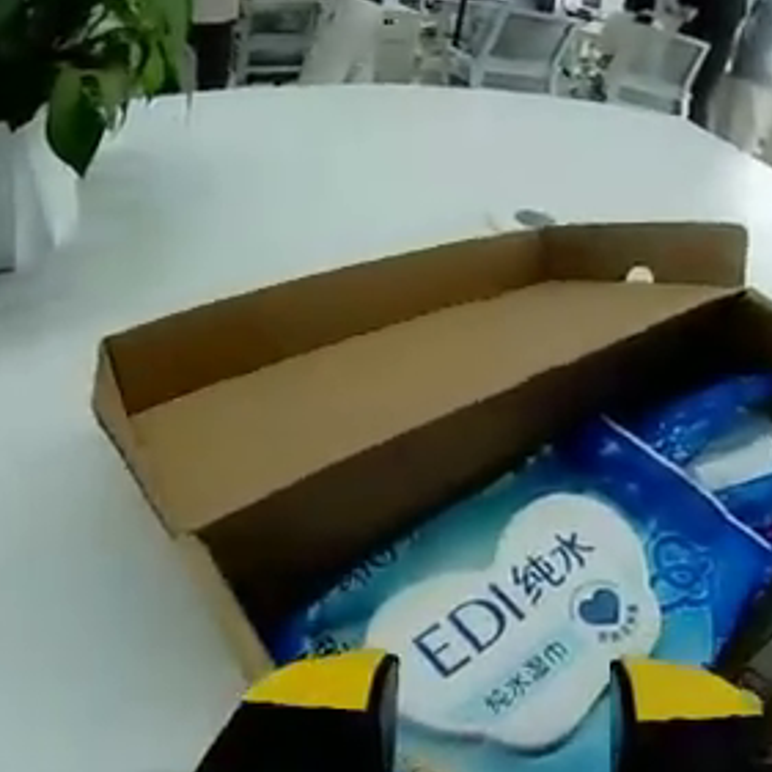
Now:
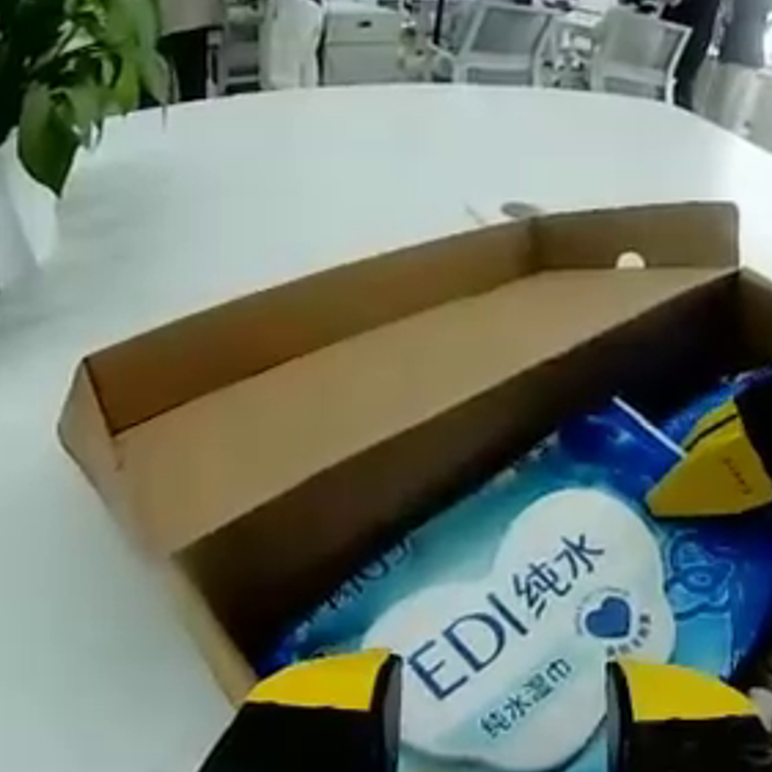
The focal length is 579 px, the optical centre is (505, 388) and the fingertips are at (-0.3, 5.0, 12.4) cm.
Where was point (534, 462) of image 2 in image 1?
[530, 467]
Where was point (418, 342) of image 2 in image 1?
[433, 341]
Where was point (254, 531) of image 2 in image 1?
[271, 512]
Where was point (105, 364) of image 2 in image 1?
[126, 345]
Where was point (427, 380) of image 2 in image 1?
[440, 378]
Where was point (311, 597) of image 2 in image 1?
[324, 579]
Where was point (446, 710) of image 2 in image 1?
[450, 687]
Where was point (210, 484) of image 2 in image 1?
[228, 467]
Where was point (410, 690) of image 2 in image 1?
[410, 681]
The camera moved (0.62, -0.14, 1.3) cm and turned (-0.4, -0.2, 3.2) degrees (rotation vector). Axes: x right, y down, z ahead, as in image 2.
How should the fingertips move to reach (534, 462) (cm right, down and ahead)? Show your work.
Same point in image 1: (530, 467)
Lens distortion: small
With the camera's turn undone = (530, 467) rotated by (0.4, 0.2, -3.2) degrees = (536, 461)
Parallax in x = 536 - 534 = 2 px, too small to triangulate
Estimated depth ≈ 20.9 cm
Right of the camera = (x - centre x) × depth / focal length = (534 - 505) × 20.9 / 579 = 1.0 cm
Down from the camera = (y - centre y) × depth / focal length = (462 - 388) × 20.9 / 579 = 2.7 cm
From the fingertips = (right, down, depth) - fingertips = (1.0, 2.7, 20.9) - (-0.3, 5.0, 12.4) = (1.3, -2.3, 8.5) cm
Between the fingers? no
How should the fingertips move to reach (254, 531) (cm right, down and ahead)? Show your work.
Same point in image 1: (271, 512)
Lens distortion: too large to triangulate
Estimated depth ≈ 13.9 cm
Right of the camera ≈ -6.6 cm
Down from the camera ≈ 3.8 cm
From the fingertips = (right, down, depth) - fingertips = (-6.6, 3.8, 13.9) - (-0.3, 5.0, 12.4) = (-6.3, -1.2, 1.5) cm
Between the fingers? no
